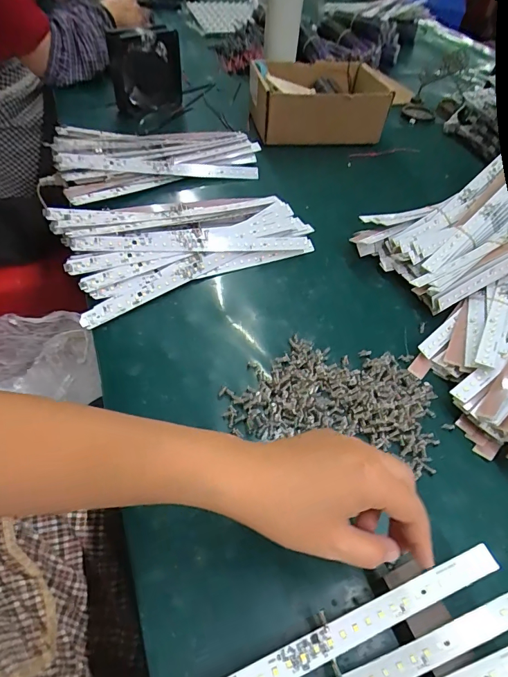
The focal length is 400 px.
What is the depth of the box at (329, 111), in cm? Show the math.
Opposite edges: (249, 97), (412, 97)
Real size ≈ 30.1 cm
Size in the image = 412 − 249 = 163 px
Depth = focal length × real size / size in the image = 400 × 30.1 / 163 = 73.9 cm
